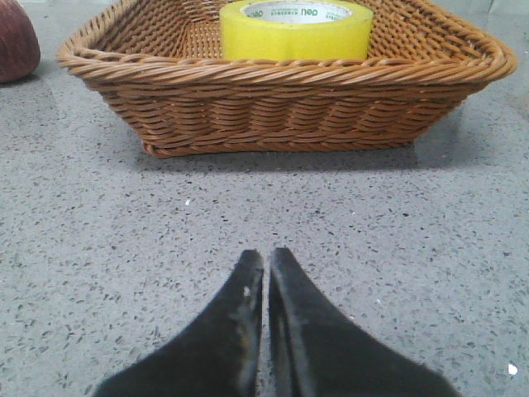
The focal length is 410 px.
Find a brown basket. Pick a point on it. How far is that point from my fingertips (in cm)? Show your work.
Where the fingertips would meet: at (263, 297), depth: about 11.6 cm
Brown basket: at (386, 97), depth: about 21.1 cm
Ahead = object depth - fingertip depth = 21.1 - 11.6 = 9.5 cm
Right of the fingertips: about 6.3 cm
Down from the fingertips: about -7.7 cm
Distance = sqrt(ahead^2 + right^2 + down^2) = sqrt(9.5^2 + 6.3^2 + (-7.7)^2) = 13.8 cm
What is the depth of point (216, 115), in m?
0.222
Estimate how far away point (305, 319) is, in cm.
7.4
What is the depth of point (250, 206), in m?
0.214
